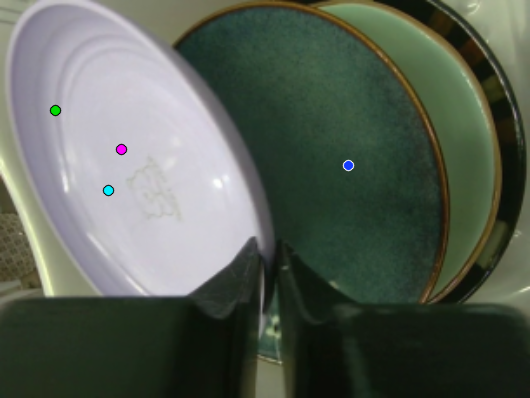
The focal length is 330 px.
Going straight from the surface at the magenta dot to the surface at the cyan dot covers 3.8 centimetres.
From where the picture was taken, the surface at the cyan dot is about 21.1 centimetres away.
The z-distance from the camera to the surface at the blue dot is 16.7 centimetres.
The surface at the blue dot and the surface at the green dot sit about 18.2 centimetres from each other.
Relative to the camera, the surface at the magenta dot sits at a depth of 18.9 centimetres.
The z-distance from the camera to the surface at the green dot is 20.2 centimetres.
